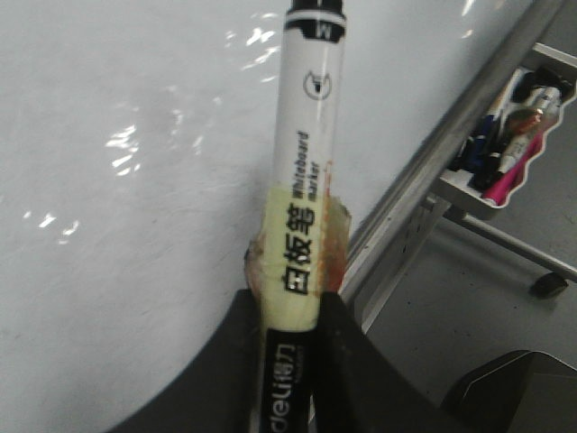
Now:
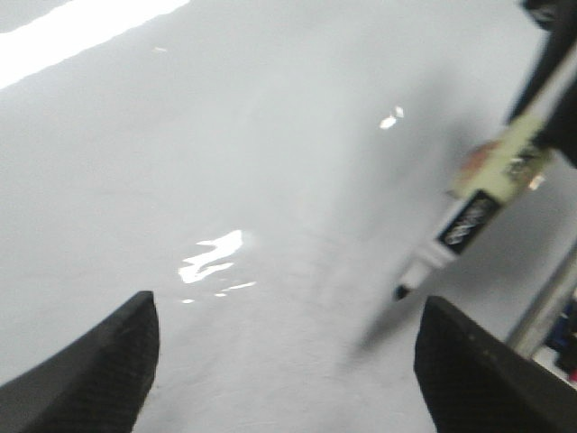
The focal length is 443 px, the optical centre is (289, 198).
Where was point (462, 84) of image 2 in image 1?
out of view
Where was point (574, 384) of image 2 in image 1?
[492, 206]
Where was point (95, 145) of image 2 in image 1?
out of view
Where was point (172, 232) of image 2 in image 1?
out of view
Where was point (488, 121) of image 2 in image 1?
out of view
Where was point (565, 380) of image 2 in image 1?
[483, 203]
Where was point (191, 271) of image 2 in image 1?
out of view
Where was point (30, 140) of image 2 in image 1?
out of view
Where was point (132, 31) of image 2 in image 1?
out of view
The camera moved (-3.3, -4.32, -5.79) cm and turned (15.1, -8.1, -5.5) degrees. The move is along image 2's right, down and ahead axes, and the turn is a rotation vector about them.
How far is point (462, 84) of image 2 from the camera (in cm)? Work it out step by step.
In image 1: out of view, so can't triangulate
Estimated depth ≈ 28.8 cm
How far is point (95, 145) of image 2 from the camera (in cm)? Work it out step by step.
In image 1: out of view, so can't triangulate
Estimated depth ≈ 19.4 cm
